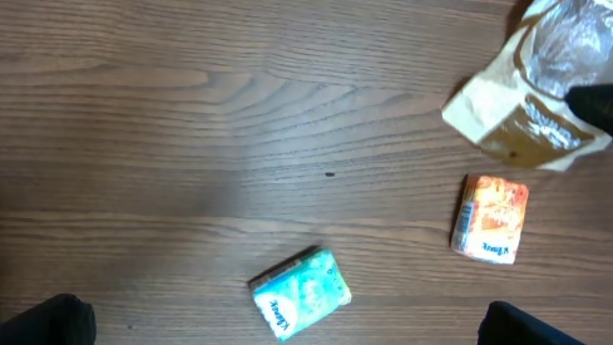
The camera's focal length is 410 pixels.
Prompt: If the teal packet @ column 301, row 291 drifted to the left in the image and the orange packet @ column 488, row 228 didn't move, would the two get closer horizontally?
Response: no

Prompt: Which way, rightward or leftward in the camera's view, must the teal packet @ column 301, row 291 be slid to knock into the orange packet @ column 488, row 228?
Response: rightward

